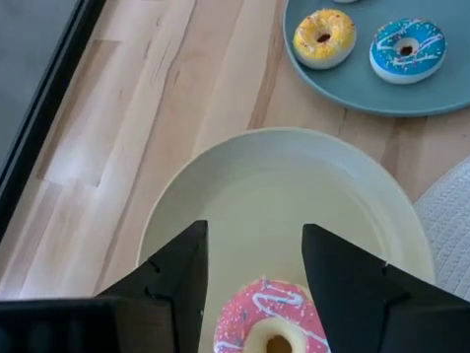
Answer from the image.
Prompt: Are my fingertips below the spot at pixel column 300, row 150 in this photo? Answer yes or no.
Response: Yes.

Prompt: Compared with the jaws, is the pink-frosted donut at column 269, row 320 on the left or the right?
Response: Right.

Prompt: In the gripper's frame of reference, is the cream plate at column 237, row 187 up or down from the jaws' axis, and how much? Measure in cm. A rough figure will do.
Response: Down by 4cm.

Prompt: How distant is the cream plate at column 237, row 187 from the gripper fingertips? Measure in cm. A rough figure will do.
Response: 14cm.

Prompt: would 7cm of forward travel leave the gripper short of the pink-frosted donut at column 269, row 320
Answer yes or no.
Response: No.

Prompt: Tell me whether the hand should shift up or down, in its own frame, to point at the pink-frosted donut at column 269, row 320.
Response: Down.

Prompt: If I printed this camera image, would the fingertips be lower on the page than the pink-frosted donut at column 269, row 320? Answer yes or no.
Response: No.

